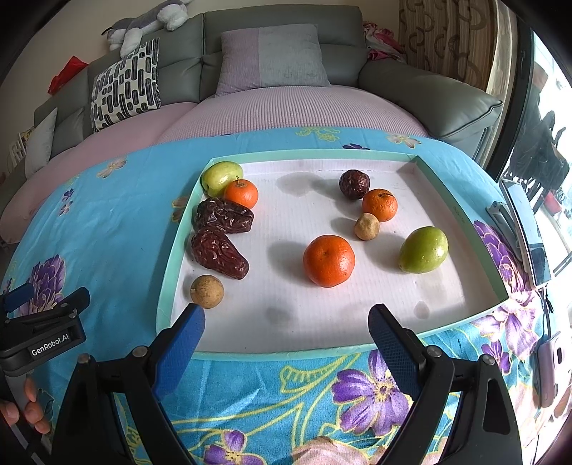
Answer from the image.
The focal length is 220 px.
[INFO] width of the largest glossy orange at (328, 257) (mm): 38
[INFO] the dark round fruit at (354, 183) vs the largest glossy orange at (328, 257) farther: dark round fruit
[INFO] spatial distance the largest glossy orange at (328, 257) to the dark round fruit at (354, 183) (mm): 106
